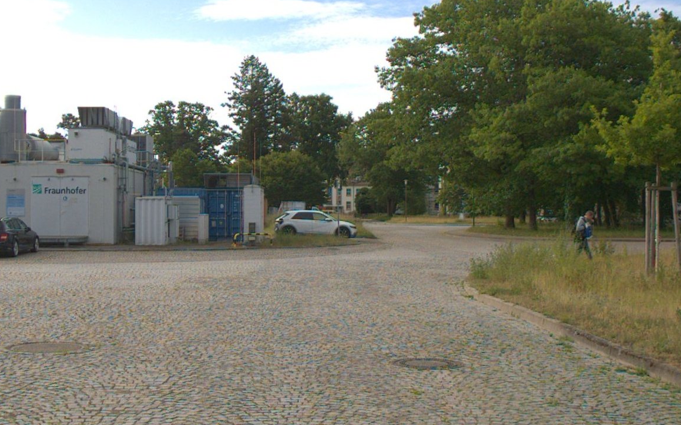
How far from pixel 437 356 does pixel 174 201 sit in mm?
35875

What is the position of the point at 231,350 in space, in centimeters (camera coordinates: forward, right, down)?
(1085, -125, 151)

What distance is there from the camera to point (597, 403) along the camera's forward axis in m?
8.09

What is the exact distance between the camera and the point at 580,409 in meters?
7.81

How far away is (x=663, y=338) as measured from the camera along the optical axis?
11360mm

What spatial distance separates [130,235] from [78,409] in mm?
37098

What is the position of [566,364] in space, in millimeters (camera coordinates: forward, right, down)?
(10309, 2388, 1545)

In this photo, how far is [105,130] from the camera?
42060 mm

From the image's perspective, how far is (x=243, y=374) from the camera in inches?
364

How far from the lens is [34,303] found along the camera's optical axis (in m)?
15.5

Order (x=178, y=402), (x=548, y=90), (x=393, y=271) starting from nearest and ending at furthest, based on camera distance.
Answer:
(x=178, y=402) < (x=393, y=271) < (x=548, y=90)

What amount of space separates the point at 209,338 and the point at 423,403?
465 cm

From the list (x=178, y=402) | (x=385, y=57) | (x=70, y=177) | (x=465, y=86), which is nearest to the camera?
(x=178, y=402)

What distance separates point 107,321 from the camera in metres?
13.4

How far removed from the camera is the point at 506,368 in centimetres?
999

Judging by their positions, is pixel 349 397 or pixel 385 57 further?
pixel 385 57

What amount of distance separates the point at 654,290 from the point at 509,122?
3895 cm

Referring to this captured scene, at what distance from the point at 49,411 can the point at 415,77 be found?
57340mm

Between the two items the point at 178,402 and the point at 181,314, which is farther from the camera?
the point at 181,314

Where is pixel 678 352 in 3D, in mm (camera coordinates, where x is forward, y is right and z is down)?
(10429, 3588, 1419)

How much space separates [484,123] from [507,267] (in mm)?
36835

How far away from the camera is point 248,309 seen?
15.8 metres

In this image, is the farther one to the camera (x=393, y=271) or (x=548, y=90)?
(x=548, y=90)
